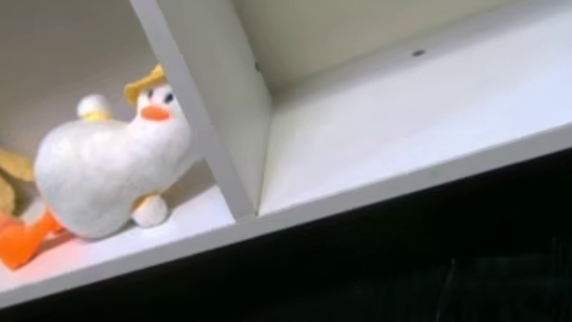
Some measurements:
### Which one is more in the foreground, the spot at <310, 7> or the spot at <187, 108>?
the spot at <187, 108>

### Measure the straight-line distance from the spot at <310, 7> to the spot at <301, 303>. Give it in centimetres. Round it. Say it as you would aloud.
twenty-three centimetres

### Say the depth of the spot at <405, 143>. Give it in centimetres. Round it. Say it as you would aloud.
thirty-three centimetres

### Compare the spot at <301, 303> with the spot at <504, 117>: which one is closer to the camera?
the spot at <504, 117>

### The spot at <254, 197> is it farther from camera than the spot at <326, 245>?
no

